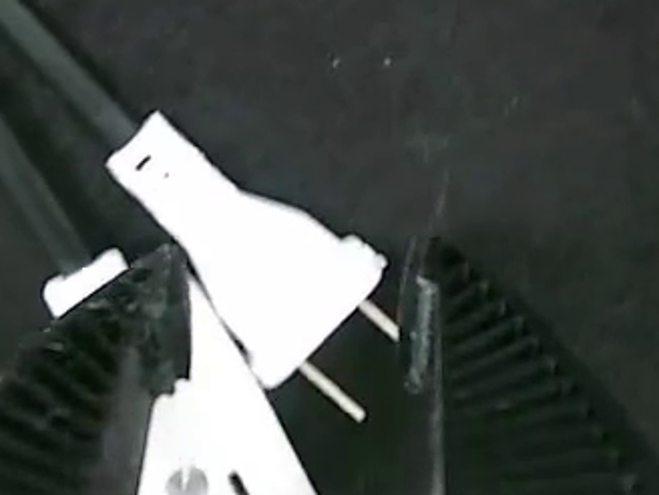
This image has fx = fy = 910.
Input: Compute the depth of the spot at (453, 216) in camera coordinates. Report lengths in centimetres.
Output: 13.8
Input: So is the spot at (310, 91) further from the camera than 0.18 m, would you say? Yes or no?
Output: no
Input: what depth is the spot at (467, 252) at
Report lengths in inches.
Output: 5.6
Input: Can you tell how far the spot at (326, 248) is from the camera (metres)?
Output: 0.130
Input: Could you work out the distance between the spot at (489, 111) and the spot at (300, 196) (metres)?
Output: 0.030
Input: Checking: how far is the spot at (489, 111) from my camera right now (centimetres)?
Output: 13.2
